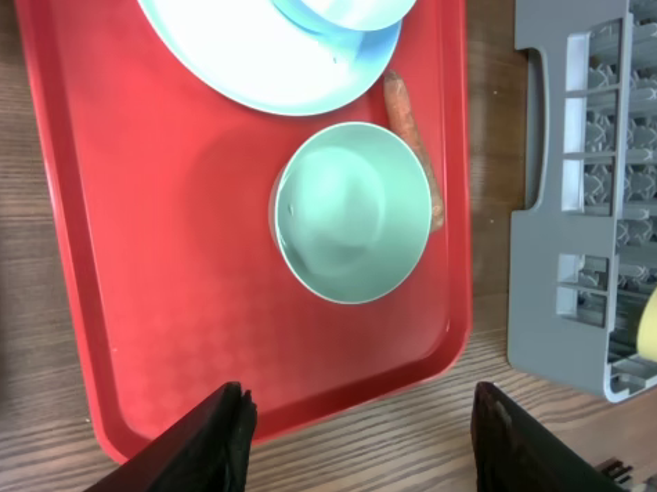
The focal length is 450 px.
### Could you estimate how far the point at [559, 96] is from the camera? I need it in inches.
14.7

### Estimate the camera's range to the point at [316, 261]. I need it in inches.
13.2

### please estimate depth for the point at [133, 257]
I need it in inches.
11.1

